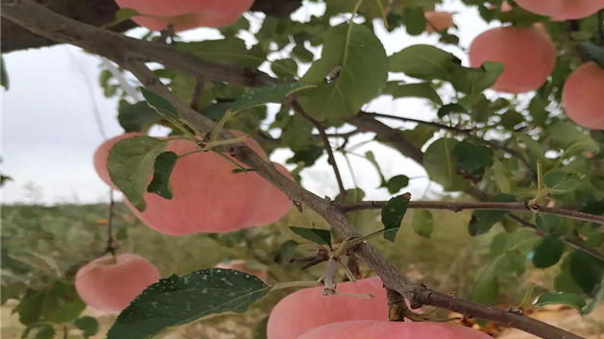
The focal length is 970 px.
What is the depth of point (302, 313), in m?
0.405
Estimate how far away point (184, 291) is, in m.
0.322
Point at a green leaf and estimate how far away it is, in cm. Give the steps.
Position in the image: (181, 306)
Opposite edges: (108, 333), (255, 278)
Size in pixels = sqrt((255 - 108)**2 + (333 - 278)**2) = 157 px
Physical size ~ 5.2 cm
Distance from the camera = focal length * physical size / size in pixels = 970 * 5.2 / 157 = 32.1 cm
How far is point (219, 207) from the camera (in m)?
0.467
